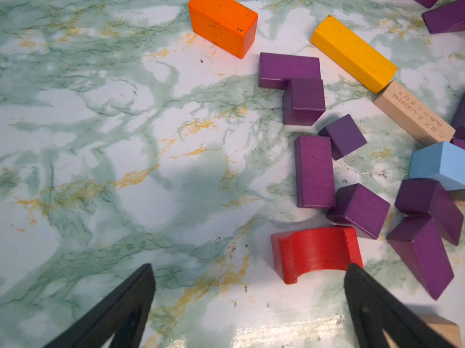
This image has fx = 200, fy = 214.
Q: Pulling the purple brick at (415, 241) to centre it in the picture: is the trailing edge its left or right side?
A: right
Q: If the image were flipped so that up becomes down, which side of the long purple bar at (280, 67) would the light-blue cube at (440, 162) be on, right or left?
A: right
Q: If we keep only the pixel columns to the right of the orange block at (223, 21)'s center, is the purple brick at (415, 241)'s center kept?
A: yes
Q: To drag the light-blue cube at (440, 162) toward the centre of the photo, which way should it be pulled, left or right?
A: left
